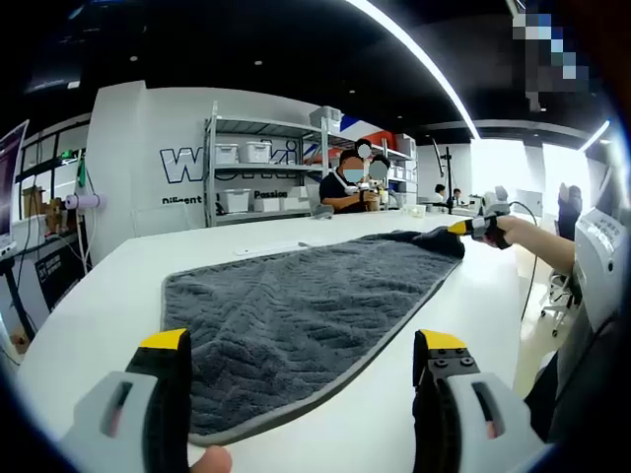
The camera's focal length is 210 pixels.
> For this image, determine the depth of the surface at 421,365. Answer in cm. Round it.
It's roughly 8 centimetres from the lens.
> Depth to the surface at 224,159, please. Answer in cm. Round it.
221 centimetres.
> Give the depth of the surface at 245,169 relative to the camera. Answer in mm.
I'd say 2785 millimetres.
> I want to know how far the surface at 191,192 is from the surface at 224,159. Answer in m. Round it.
I get 0.77 metres.
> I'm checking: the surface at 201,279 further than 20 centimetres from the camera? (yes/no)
Yes.
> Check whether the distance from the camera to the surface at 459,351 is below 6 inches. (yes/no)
Yes.
